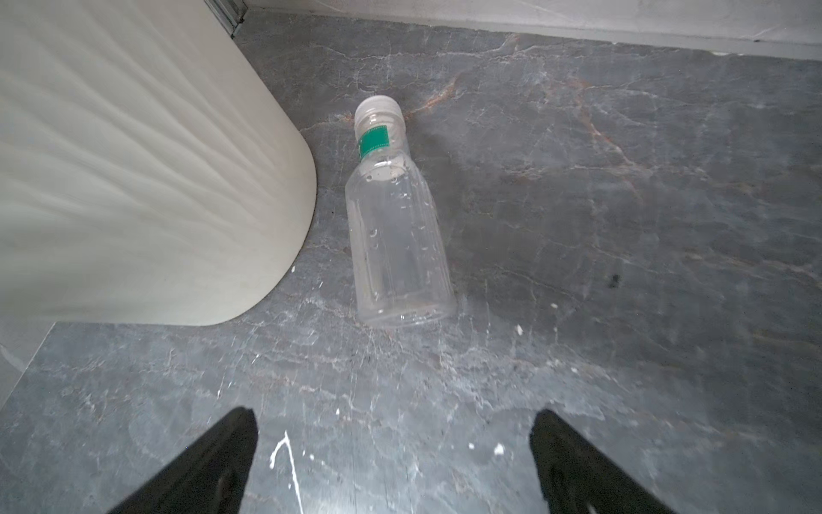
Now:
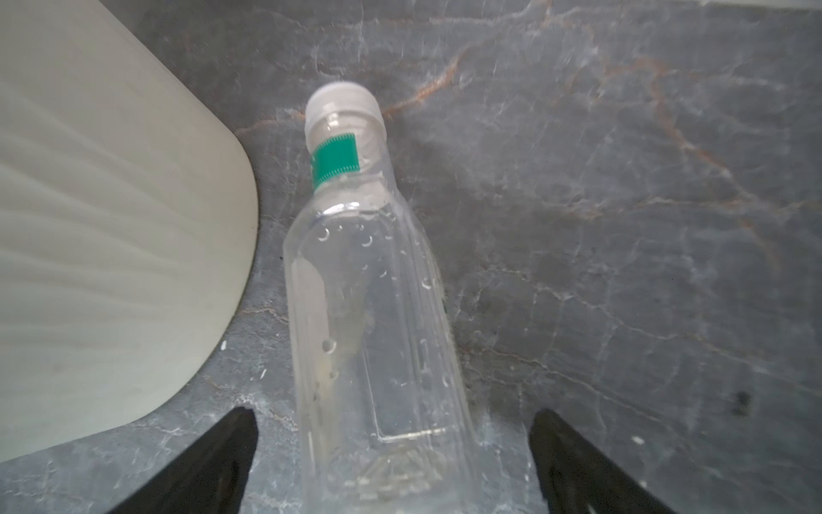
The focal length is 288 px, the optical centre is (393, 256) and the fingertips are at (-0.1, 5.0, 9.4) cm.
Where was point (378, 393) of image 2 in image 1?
[399, 257]
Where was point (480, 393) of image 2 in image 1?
[461, 286]
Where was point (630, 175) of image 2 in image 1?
[561, 152]
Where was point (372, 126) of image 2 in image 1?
[397, 121]
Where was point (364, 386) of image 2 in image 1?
[391, 254]
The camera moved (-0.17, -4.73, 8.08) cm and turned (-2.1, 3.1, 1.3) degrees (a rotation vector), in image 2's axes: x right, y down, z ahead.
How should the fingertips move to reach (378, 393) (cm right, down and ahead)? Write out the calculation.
In image 1: (399, 257)
Lens distortion: small
Corrected for the turn = (399, 257) rotated by (2.1, -3.1, -1.3) degrees = (383, 246)
Disparity in y = 246 - 393 = -147 px
Pixels from centre = 246 - 256 = -10 px
Depth = (focal length * move down - pixels from centre * move ahead) / disparity = (288 * (-4.73) - (-10) * 8.08) / (-147) = (-1362.24 - (-80.8)) / (-147) = -1281.44 / (-147) = 8.7 cm
Right of the camera: about -0.5 cm
Down from the camera: about 3.9 cm
From the fingertips = (right, down, depth) - fingertips = (-0.5, 3.9, 8.7) - (-0.1, 5.0, 9.4) = (-0.4, -1.1, -0.7) cm
Is that point where the fingertips would close? maybe
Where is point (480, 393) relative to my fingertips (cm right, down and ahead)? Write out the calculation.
In image 1: (461, 286)
Lens distortion: small
Corrected for the turn = (461, 286) rotated by (2.1, -3.1, -1.3) degrees = (445, 274)
Disparity in y = 274 - 393 = -119 px
Pixels from centre = 274 - 256 = 18 px
Depth = (focal length * move down - pixels from centre * move ahead) / disparity = (288 * (-4.73) - 18 * 8.08) / (-119) = (-1362.24 - 145.44) / (-119) = -1507.68 / (-119) = 12.7 cm
Right of the camera: about 3.8 cm
Down from the camera: about 5.6 cm
From the fingertips = (right, down, depth) - fingertips = (3.8, 5.6, 12.7) - (-0.1, 5.0, 9.4) = (3.9, 0.6, 3.3) cm
Is that point where the fingertips would close? no
